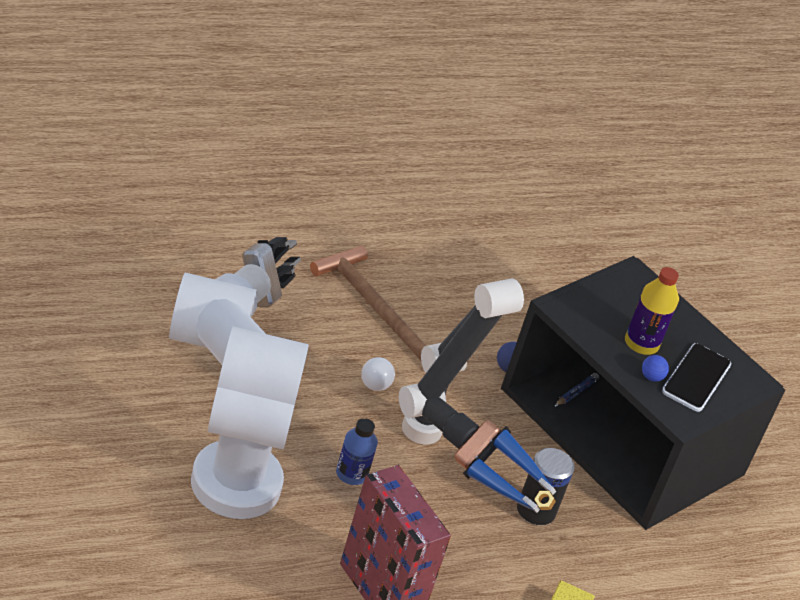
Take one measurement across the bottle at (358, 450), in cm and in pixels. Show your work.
Actual size ≈ 5.1 cm
Edges: (342, 446), (373, 455)
Size in the image = √((373 - 342)² + (455 - 446)²) = 32 px
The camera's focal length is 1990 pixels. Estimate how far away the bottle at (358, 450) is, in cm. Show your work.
Distance = focal length · actual size / size in the image = 1990 · 5.1 / 32 = 317.2 cm
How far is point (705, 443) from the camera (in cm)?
319.4
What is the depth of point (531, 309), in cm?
331.5
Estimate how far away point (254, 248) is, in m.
3.310
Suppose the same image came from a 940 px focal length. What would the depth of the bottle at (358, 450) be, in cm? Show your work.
Distance = focal length · actual size / size in the image = 940 · 5.1 / 32 = 149.8 cm
